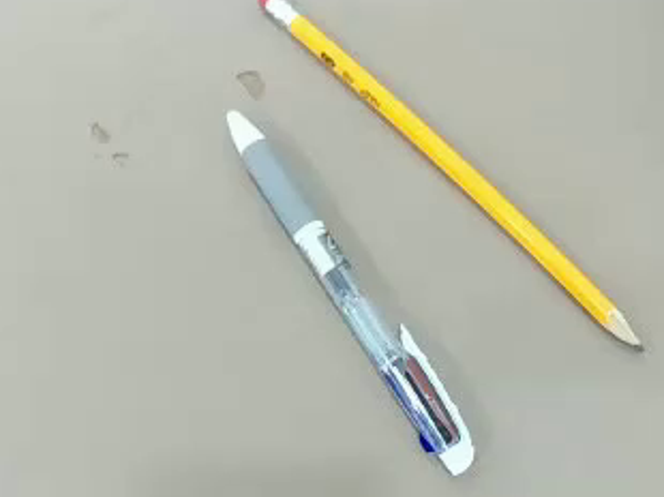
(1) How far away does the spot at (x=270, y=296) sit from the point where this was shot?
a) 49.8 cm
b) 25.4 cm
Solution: b
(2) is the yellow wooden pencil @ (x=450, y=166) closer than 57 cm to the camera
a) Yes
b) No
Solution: a
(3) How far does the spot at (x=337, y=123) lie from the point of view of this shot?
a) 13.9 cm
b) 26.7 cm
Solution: b
